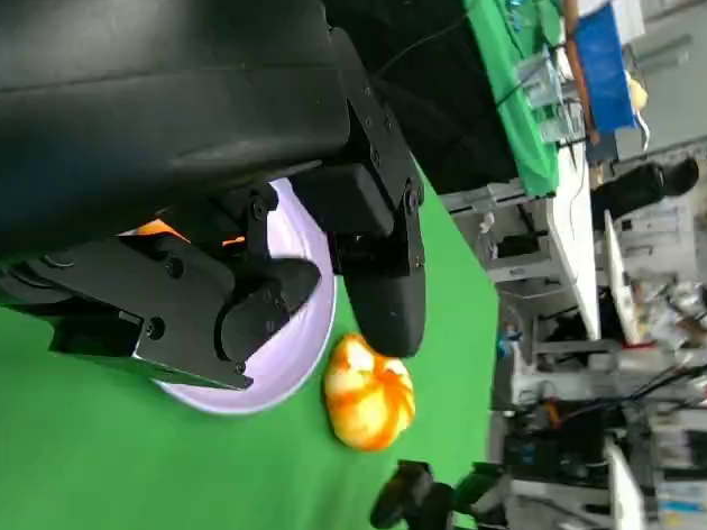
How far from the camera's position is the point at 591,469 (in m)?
2.314

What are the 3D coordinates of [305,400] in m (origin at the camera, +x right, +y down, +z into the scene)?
(-0.040, 0.114, 0.371)

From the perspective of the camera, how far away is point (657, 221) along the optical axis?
4.765m

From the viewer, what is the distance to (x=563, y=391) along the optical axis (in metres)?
2.572

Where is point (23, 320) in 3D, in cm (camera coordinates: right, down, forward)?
(-16.6, 2.8, 22.1)

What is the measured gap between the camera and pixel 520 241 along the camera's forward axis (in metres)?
3.113

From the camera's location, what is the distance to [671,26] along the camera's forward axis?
4.186 ft

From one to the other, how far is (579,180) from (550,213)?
54.1cm

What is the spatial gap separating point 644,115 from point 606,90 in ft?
1.398

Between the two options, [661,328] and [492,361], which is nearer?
[492,361]

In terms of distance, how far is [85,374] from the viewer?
23.9 centimetres

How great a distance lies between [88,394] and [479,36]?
810 mm

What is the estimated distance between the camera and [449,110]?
2.987 ft

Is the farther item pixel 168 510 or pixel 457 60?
pixel 457 60

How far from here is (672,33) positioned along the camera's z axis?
1.266 metres

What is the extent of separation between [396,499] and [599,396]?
2.663 m

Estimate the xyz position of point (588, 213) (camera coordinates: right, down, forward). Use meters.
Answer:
(0.854, -0.186, 1.590)

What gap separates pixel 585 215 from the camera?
150.5 cm

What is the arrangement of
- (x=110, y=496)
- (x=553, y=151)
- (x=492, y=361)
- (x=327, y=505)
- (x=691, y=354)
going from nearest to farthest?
(x=110, y=496), (x=327, y=505), (x=492, y=361), (x=553, y=151), (x=691, y=354)

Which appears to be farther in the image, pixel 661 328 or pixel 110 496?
pixel 661 328

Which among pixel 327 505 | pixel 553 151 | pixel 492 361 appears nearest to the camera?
pixel 327 505

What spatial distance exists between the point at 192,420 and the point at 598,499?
2062mm

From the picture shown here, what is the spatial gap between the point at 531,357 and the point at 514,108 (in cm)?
263.3
